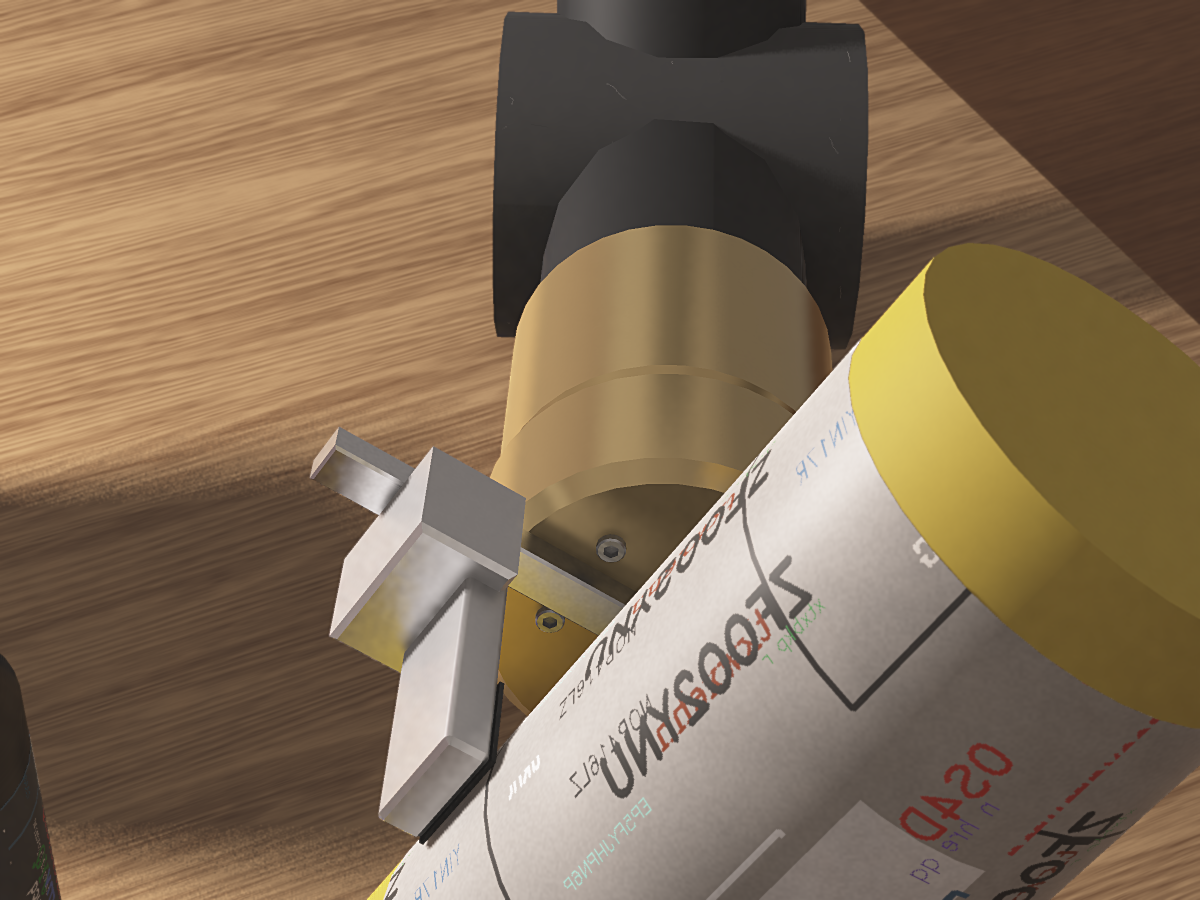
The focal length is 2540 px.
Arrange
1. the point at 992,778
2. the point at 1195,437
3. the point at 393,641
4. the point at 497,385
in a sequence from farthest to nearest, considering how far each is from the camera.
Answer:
the point at 497,385
the point at 393,641
the point at 1195,437
the point at 992,778

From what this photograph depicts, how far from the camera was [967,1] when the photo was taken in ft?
8.349

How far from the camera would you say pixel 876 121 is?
3.184 feet

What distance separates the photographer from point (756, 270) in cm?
47.3

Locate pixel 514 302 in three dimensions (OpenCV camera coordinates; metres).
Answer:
(-0.018, -0.031, 0.537)

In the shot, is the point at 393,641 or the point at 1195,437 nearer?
the point at 1195,437

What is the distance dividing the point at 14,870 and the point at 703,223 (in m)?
0.244

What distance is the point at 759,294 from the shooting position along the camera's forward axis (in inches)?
18.38

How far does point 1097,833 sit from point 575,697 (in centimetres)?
7.3

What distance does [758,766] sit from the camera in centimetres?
31.7

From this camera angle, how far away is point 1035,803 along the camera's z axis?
12.21 inches

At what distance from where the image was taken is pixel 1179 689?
0.983 feet

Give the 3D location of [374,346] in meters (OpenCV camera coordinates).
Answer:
(-0.077, -0.035, 0.864)

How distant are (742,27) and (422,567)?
0.188 meters

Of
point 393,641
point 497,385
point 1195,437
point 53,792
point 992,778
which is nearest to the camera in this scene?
point 992,778

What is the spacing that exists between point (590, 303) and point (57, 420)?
0.409 metres

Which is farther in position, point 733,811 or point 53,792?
point 53,792

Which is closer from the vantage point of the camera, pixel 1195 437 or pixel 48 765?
pixel 1195 437

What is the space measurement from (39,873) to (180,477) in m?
0.216

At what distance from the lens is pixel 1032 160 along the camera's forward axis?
7.684 feet

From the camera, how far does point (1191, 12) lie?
2538mm

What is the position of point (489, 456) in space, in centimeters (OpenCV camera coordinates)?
(-3.6, 0.2, 82.4)
